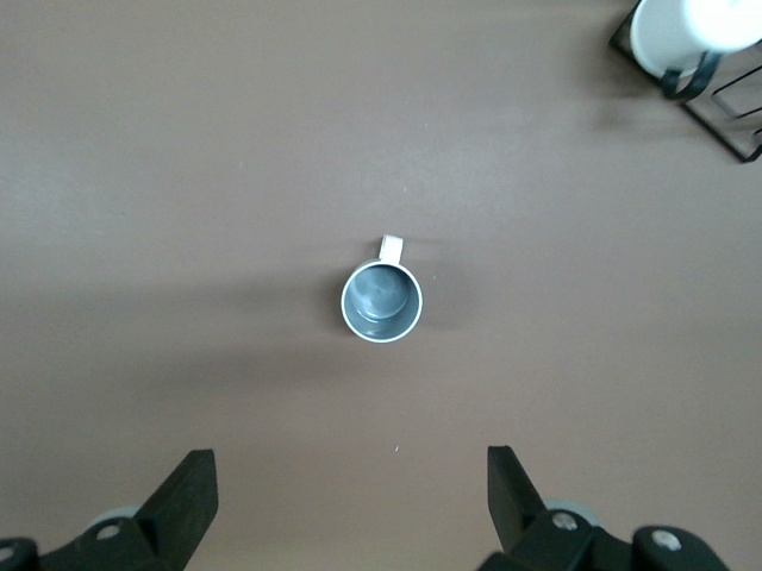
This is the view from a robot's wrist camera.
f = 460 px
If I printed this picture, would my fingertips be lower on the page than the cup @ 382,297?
Yes.
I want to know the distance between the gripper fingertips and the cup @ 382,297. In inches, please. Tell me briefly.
It measures 15.2 inches.
